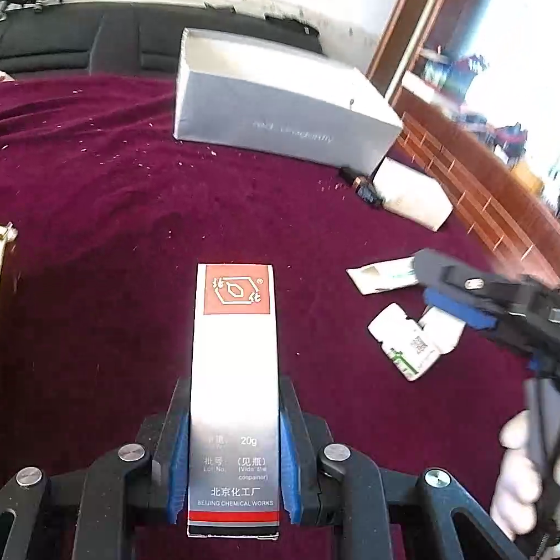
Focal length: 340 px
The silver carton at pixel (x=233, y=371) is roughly 2.5 cm across.
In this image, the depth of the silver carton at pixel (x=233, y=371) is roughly 9.7 cm.
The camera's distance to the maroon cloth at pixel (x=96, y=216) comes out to 25.9 cm.
